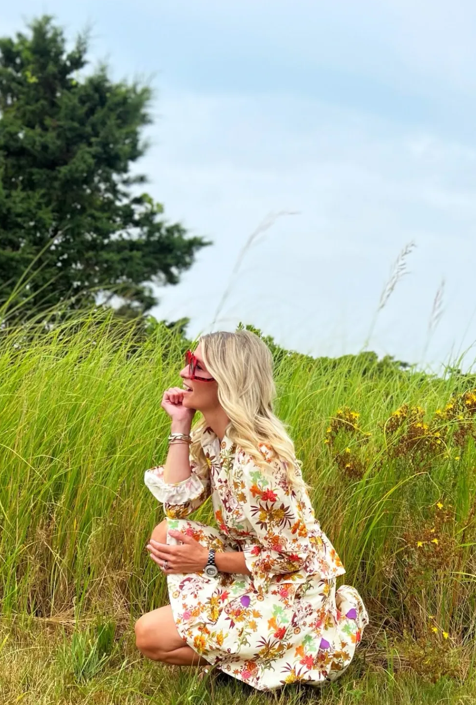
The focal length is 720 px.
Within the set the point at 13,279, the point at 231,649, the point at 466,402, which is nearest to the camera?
the point at 231,649

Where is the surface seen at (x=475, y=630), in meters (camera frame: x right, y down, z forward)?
(1.07, 1.25, 3.25)

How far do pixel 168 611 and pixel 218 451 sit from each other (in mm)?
594

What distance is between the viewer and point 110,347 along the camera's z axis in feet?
16.2

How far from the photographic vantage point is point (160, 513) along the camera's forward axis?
3.56 meters

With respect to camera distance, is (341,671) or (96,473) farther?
(96,473)

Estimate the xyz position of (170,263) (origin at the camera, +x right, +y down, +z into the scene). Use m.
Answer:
(-1.63, -2.14, 17.37)

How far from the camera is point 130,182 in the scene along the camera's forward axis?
1736 centimetres

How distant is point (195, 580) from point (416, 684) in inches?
38.1

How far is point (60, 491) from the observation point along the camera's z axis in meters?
3.69

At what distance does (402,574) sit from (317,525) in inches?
38.9

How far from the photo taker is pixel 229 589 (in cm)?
254

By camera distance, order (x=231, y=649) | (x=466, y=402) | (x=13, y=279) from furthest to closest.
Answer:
(x=13, y=279)
(x=466, y=402)
(x=231, y=649)

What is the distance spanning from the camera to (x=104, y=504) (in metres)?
3.52

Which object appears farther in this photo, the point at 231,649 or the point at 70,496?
the point at 70,496

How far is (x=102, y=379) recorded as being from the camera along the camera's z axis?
4125 mm

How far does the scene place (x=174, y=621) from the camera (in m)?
2.54

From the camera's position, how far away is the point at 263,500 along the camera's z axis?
2398 mm

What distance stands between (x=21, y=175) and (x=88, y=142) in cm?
177

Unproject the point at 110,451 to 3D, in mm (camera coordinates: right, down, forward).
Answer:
(-669, 519, 3766)

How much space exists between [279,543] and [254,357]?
64 cm

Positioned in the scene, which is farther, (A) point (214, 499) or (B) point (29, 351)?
(B) point (29, 351)

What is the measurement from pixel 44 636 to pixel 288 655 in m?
1.18
